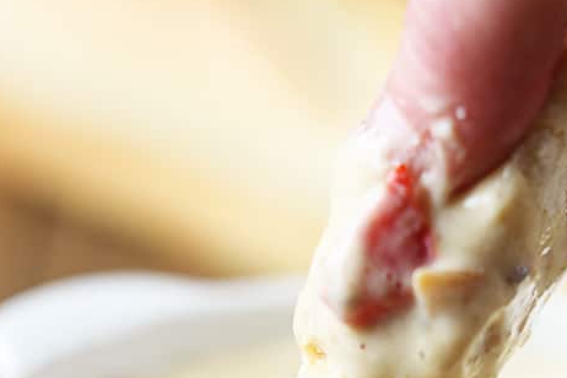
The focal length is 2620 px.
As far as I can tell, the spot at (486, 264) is 25.8 cm from the camera.
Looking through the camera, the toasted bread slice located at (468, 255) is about 25.7 cm away.
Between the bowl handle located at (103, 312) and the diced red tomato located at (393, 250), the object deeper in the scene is the bowl handle.
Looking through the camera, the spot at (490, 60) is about 24.4 cm away.
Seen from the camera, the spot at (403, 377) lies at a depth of 26.4 cm.
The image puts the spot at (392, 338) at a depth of 26.1 cm.
